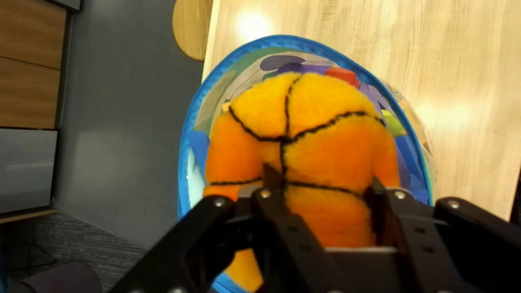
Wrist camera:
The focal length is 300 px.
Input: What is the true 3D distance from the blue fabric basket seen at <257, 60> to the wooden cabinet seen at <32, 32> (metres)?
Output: About 2.593 m.
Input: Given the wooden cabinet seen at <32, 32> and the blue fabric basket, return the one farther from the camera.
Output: The wooden cabinet.
